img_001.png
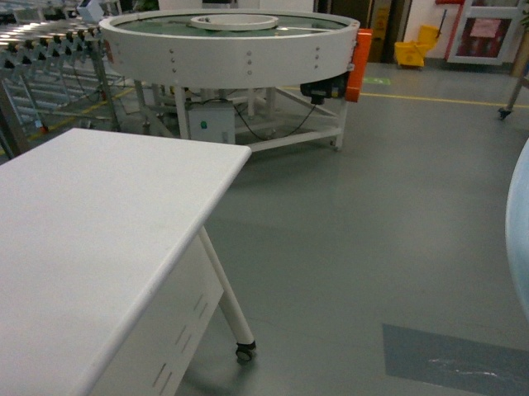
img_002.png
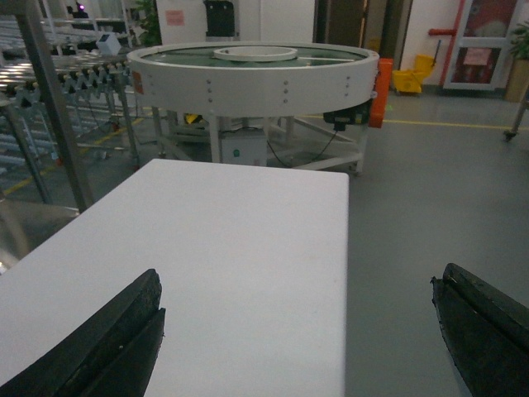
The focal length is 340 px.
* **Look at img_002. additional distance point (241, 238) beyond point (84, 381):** 49.1 centimeters.
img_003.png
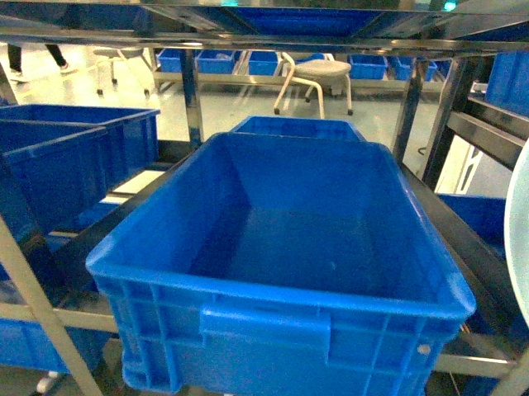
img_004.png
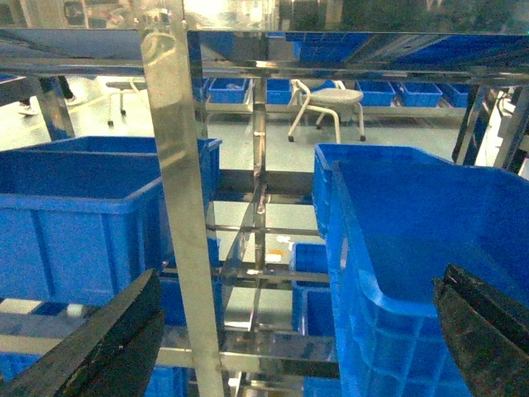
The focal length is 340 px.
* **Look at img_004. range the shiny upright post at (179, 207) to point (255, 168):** 79.4 centimeters.
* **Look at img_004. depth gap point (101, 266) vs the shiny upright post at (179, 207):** 14.2 centimeters.
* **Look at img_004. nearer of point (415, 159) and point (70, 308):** Point (70, 308).
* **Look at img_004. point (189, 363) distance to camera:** 45.3 centimeters.
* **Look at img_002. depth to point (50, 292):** 44.8 centimeters.
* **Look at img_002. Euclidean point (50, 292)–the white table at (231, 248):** 25.2 centimeters.
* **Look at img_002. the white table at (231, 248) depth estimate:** 52.8 centimeters.
